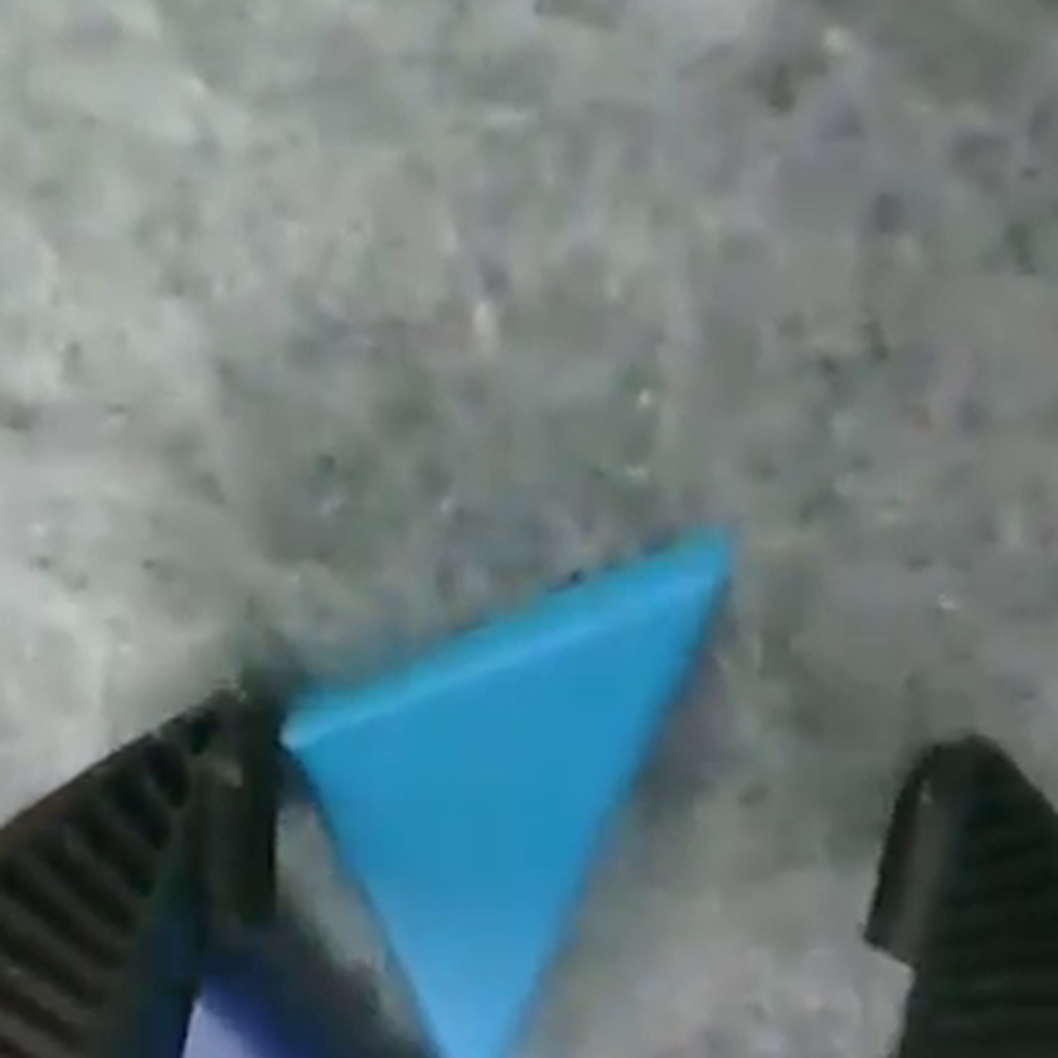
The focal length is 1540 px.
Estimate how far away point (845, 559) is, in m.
0.113
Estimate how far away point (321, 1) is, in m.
0.105
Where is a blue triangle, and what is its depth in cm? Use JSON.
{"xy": [467, 773], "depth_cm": 11.5}
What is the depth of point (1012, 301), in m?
0.107
